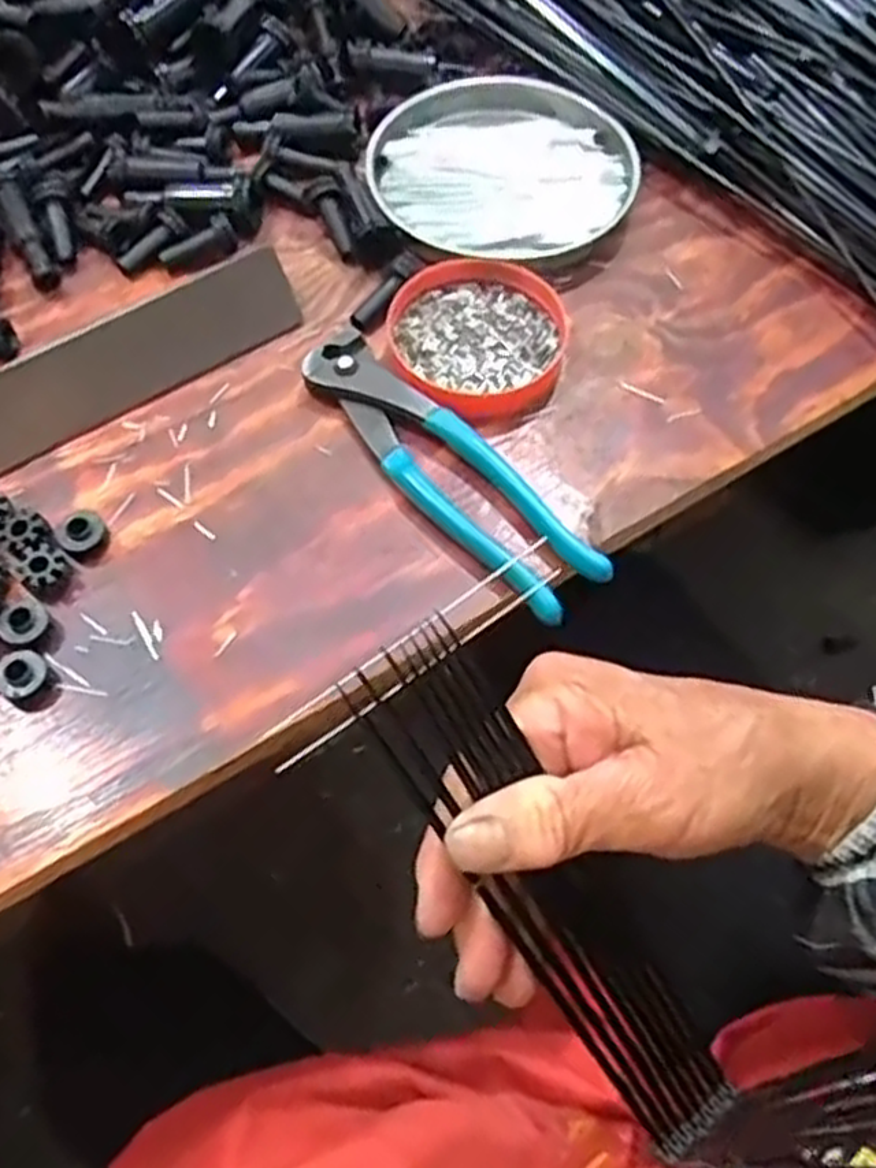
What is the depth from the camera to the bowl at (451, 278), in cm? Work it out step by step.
Opposite edges: (385, 333), (570, 333)
True span parallel to the image plane ≈ 8.3 cm
Span in pixels = 570 − 385 = 185 px
Focal length ≈ 940 px
Depth = focal length × true span ÷ span in pixels = 940 × 8.3 ÷ 185 = 42.2 cm
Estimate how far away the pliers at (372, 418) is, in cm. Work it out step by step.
Opposite edges: (330, 339), (595, 582)
True span parallel to the image plane ≈ 15.0 cm
Span in pixels = √((595 − 330)² + (582 − 339)²) = 360 px
Depth = focal length × true span ÷ span in pixels = 940 × 15.0 ÷ 360 = 39.2 cm
